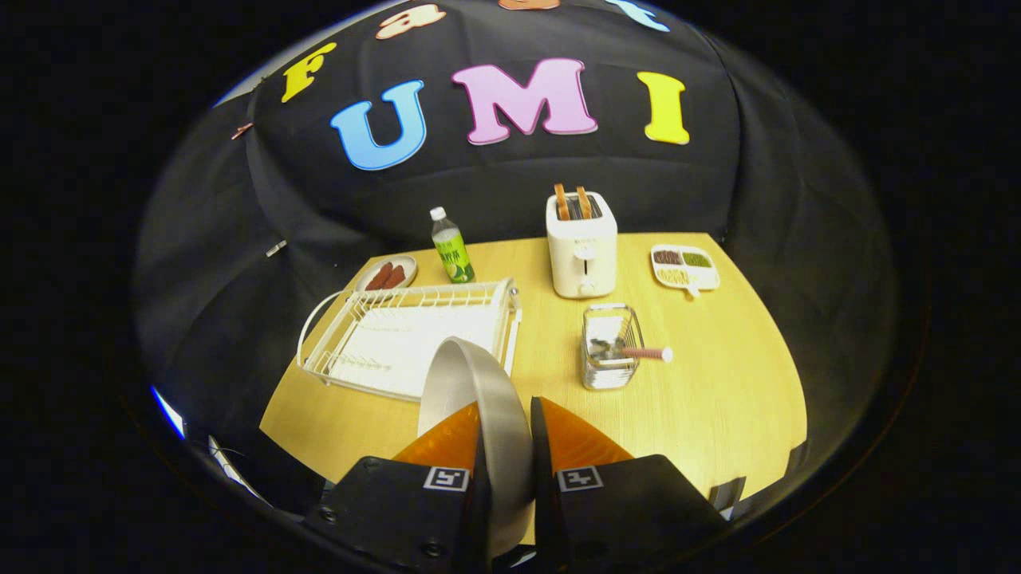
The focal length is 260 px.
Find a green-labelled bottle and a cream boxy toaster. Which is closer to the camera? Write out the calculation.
Green-labelled bottle: pixel (448, 240), depth ≈ 49.4 cm
Cream boxy toaster: pixel (583, 237), depth ≈ 39.2 cm
Comparison: 39.2 < 49.4
Answer: cream boxy toaster
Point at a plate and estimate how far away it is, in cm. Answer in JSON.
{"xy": [402, 260], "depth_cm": 70.5}
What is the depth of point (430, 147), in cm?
57.9
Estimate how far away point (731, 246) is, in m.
0.74
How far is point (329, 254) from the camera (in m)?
0.83
